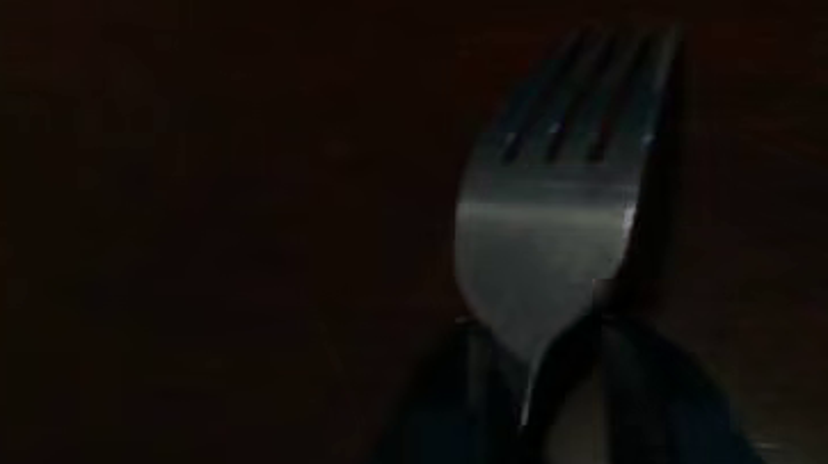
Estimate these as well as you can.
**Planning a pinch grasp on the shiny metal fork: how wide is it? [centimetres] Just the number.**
2.1

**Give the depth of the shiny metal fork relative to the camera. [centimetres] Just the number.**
11.0

